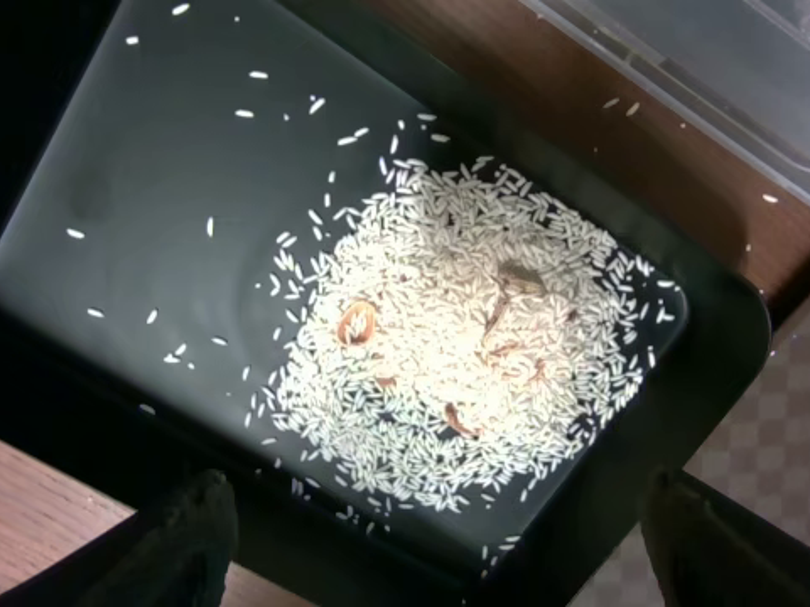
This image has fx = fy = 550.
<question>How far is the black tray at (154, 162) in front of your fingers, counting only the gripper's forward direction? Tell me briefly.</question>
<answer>Around 13.7cm forward.</answer>
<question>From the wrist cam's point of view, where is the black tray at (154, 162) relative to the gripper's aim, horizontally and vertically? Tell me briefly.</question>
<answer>It needs 10.5cm left and 3.0cm up.</answer>
